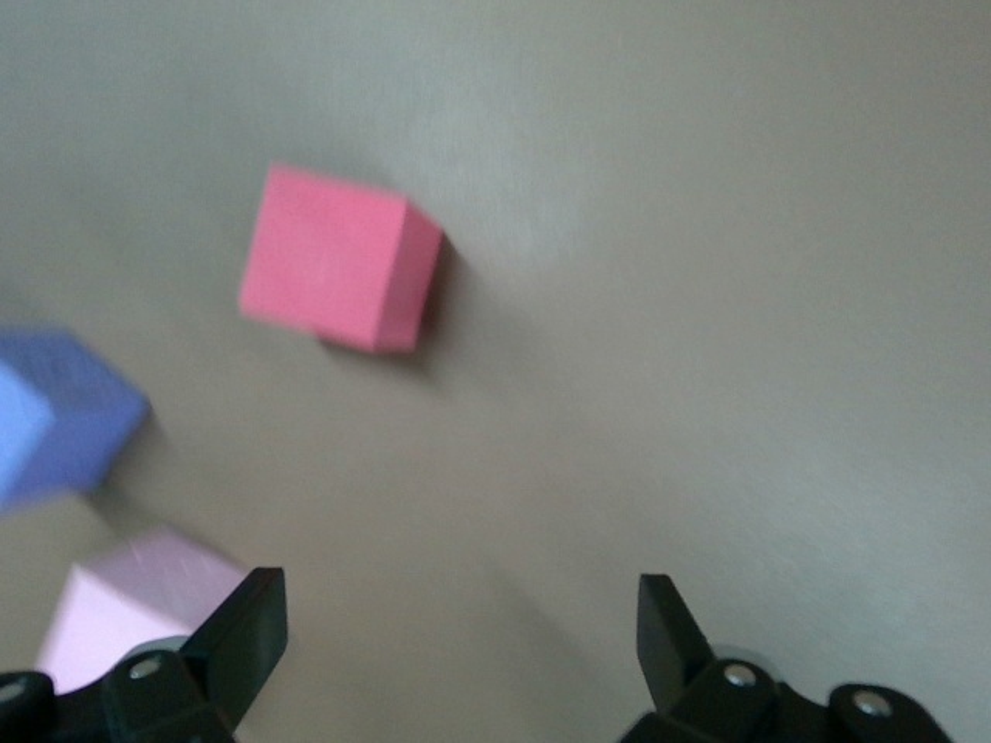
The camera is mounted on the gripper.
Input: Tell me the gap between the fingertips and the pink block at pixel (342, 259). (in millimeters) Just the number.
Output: 144
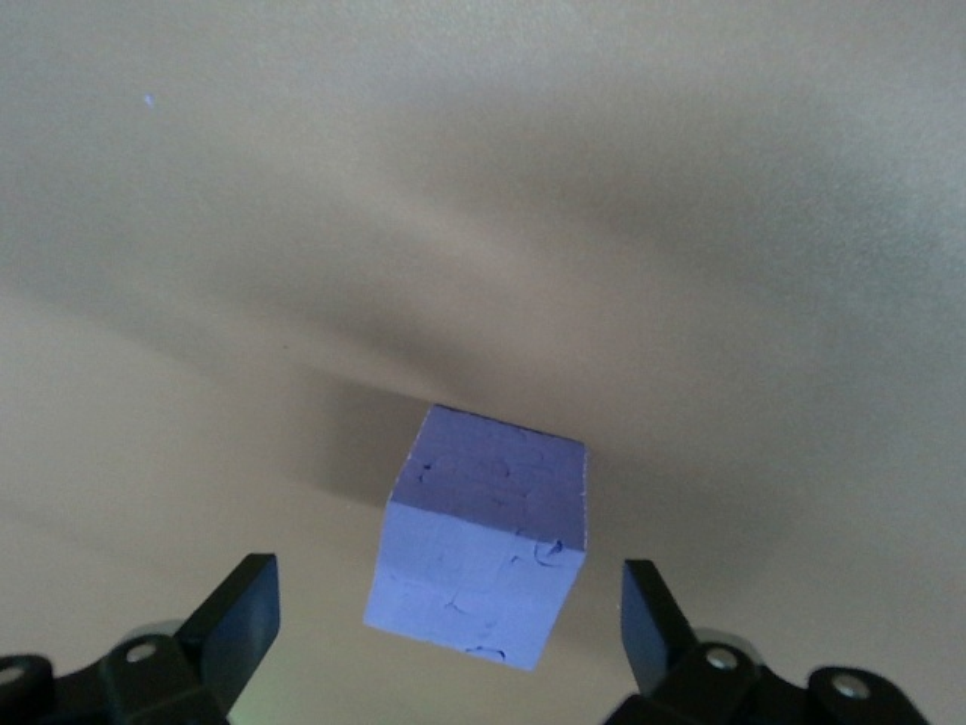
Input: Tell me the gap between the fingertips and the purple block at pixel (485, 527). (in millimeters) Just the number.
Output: 21
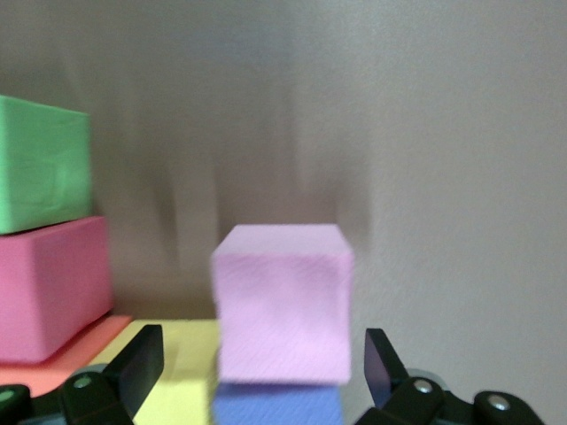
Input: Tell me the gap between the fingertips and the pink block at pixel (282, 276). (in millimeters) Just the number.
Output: 44
